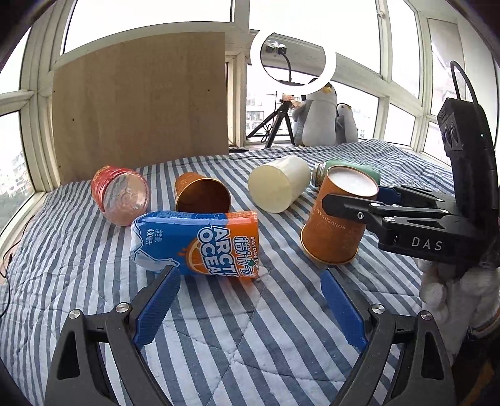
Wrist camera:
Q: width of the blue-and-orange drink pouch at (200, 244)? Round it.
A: The real-world width of the blue-and-orange drink pouch at (200, 244) is close to 2 inches.
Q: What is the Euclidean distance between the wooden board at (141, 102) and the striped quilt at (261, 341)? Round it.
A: In the real scene, the wooden board at (141, 102) and the striped quilt at (261, 341) are separated by 22 inches, point to point.
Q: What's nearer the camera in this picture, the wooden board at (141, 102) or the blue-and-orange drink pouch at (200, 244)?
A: Between the wooden board at (141, 102) and the blue-and-orange drink pouch at (200, 244), the lens is nearest to the blue-and-orange drink pouch.
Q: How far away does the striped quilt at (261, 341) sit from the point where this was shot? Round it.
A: The distance between the lens and the striped quilt at (261, 341) is 5 inches.
